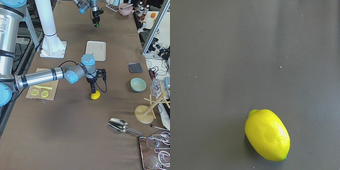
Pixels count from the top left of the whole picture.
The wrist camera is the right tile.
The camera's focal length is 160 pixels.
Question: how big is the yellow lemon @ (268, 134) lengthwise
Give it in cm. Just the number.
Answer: 9.3

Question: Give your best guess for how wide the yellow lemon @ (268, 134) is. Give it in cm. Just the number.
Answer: 5.9

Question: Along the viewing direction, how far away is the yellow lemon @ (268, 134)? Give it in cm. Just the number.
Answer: 24.4

